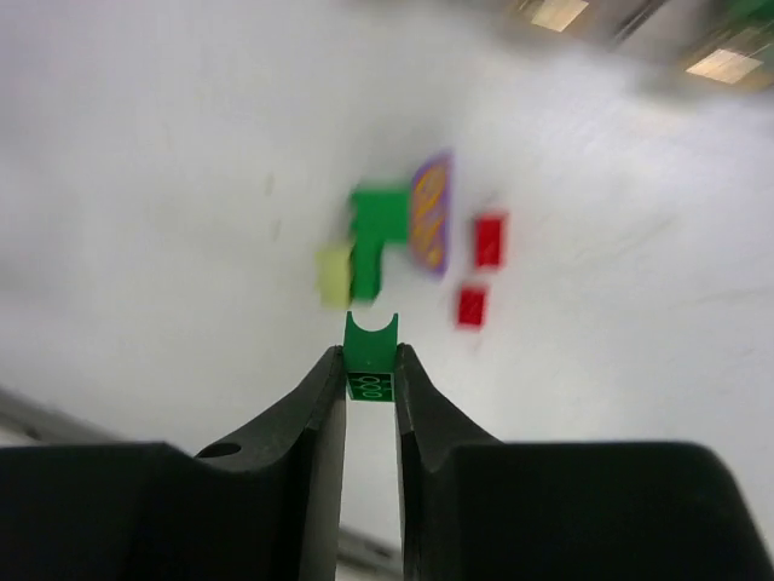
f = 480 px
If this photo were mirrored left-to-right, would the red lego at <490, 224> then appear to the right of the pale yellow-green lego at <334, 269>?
no
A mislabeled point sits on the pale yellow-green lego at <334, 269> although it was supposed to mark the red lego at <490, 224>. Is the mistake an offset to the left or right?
left
